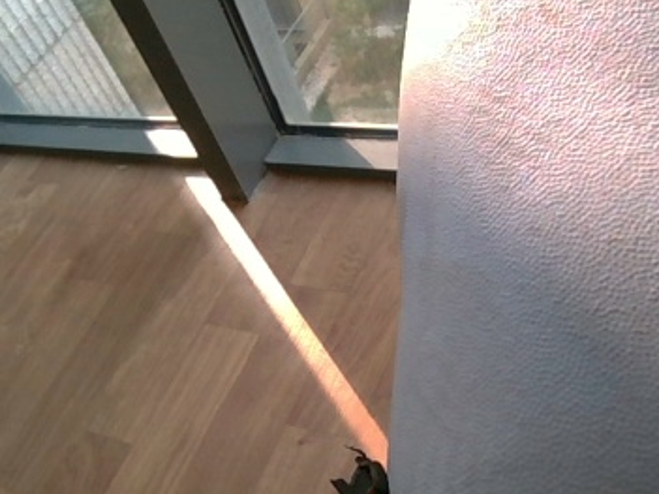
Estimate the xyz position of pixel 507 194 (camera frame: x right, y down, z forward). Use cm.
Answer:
(2.0, -0.6, 8.7)

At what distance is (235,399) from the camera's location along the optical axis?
1062 millimetres

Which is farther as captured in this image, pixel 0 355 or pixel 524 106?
pixel 0 355

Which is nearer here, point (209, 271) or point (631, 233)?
point (631, 233)

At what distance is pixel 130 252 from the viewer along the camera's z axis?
1.375 meters

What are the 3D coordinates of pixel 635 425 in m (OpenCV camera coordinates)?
(0.029, 0.017, 0.070)

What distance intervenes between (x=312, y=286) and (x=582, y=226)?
43.67 inches

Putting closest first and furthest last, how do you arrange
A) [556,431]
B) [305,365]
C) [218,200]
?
[556,431], [305,365], [218,200]

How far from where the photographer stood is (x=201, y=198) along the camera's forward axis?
4.717ft

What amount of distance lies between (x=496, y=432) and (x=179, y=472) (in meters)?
0.989

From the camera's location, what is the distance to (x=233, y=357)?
1122 mm

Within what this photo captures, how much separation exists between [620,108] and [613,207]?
13mm

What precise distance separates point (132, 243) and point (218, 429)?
493 mm

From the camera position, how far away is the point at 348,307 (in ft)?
3.719

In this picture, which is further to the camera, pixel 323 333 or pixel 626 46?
pixel 323 333

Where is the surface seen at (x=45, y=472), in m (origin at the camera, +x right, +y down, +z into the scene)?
(-0.411, 0.326, 1.055)

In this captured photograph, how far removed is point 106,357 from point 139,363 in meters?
0.069

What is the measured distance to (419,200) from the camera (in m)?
0.097

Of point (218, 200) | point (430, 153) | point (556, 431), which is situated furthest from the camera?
point (218, 200)

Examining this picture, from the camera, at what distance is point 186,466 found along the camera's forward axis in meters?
0.998

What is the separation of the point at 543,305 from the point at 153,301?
122.7 cm

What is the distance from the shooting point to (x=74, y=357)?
1.208m

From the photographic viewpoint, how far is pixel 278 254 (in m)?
1.263
